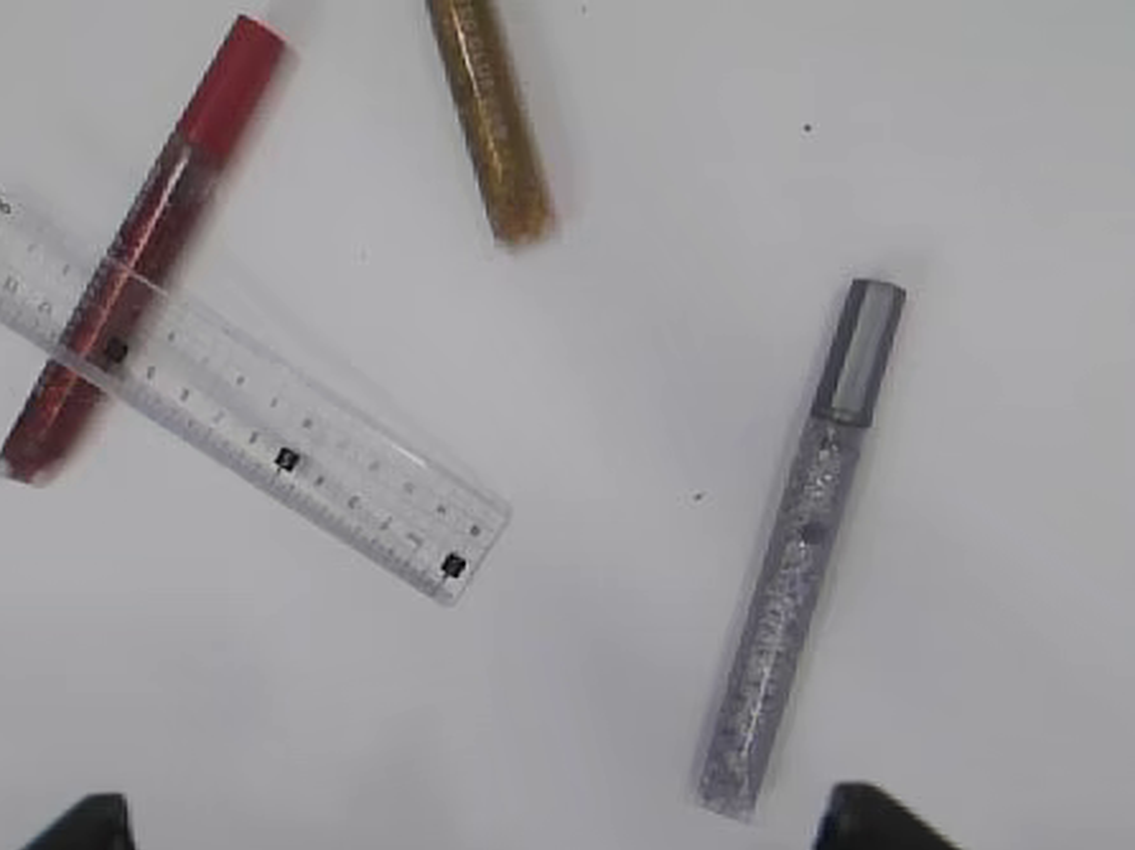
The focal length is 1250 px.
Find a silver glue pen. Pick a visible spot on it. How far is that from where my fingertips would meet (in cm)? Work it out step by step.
Where the fingertips would meet: pixel (467, 824), depth: about 12.1 cm
Silver glue pen: pixel (797, 550), depth: about 28.9 cm
Forward = object depth - fingertip depth = 28.9 - 12.1 = 16.8 cm
Right of the fingertips: about 7.5 cm
Down from the fingertips: about -2.8 cm
Straight-line distance = sqrt(forward^2 + right^2 + down^2) = sqrt(16.8^2 + 7.5^2 + (-2.8)^2) = 18.6 cm
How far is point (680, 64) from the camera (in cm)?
29.4
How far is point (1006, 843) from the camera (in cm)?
29.9
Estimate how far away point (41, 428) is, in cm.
31.9
